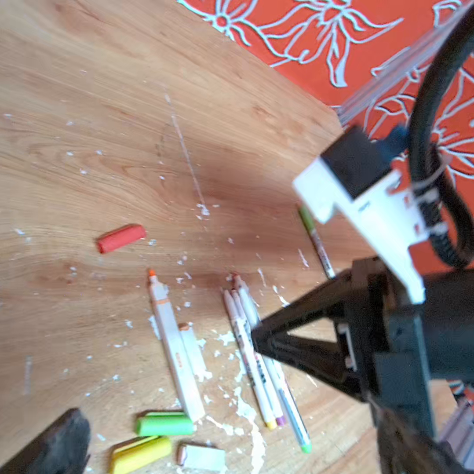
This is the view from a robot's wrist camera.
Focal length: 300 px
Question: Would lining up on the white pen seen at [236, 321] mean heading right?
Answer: Yep.

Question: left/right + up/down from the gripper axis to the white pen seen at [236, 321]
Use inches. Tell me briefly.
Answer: Shift 0.5 in to the right and 4.0 in down.

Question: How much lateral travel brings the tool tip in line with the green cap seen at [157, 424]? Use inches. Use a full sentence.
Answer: In the left-right direction, the green cap seen at [157, 424] is displaced from the claw by 1.9 in to the left.

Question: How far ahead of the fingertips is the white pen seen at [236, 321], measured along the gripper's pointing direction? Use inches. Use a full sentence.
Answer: The forward distance from the fingertips along the approach axis to the white pen seen at [236, 321] is 6.9 in.

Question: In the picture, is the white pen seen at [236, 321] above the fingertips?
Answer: Yep.

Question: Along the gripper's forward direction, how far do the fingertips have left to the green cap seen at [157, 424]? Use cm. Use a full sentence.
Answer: Along where the gripper points, the separation between its tips and the green cap seen at [157, 424] is 7.8 cm.

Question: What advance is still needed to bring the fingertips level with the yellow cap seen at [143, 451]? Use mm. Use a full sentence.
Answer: The axial distance from the jaws to the yellow cap seen at [143, 451] is 63 mm.

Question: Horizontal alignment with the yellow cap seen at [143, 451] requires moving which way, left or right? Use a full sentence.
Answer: Horizontally, the yellow cap seen at [143, 451] is offset from the gripper to the left.

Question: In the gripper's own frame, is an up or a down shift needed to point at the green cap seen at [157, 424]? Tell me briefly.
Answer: Go down.

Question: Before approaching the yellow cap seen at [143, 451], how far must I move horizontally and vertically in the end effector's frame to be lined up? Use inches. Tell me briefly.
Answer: You'd move 2.2 in to the left and 4.5 in down.

